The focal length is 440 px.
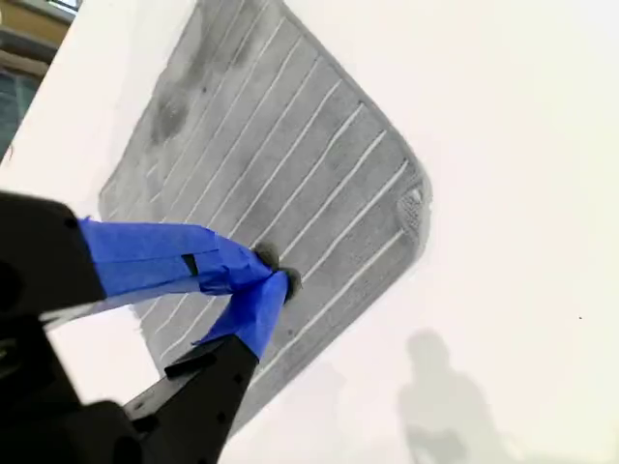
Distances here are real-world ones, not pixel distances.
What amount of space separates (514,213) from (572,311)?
0.049 meters

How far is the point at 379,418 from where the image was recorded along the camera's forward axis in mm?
240

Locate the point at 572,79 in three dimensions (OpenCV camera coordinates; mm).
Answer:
(114, -67, 193)

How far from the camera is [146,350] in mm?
410

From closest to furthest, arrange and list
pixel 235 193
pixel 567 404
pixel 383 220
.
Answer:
pixel 567 404
pixel 383 220
pixel 235 193

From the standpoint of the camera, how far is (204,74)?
0.395 meters

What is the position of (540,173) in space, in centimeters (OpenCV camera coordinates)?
(10.2, -2.6, 19.8)

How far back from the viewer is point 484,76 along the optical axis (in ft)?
0.724

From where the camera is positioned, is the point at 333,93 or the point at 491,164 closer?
the point at 491,164

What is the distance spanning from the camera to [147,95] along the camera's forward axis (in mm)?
471

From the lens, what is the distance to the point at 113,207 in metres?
0.503

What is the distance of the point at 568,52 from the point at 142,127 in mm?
407

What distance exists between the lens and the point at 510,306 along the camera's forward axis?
0.656ft

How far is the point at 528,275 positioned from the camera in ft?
0.644

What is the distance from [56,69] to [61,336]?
42.7 cm

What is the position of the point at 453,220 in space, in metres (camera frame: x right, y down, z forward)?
(0.071, -0.005, 0.223)

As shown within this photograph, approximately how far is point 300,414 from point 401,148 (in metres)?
0.176

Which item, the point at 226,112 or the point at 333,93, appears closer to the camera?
the point at 333,93

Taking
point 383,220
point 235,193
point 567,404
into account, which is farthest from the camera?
point 235,193

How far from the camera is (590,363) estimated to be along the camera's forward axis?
177 mm

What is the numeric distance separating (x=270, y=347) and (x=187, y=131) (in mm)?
219

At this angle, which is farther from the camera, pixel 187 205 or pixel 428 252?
pixel 187 205

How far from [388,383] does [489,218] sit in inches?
4.05
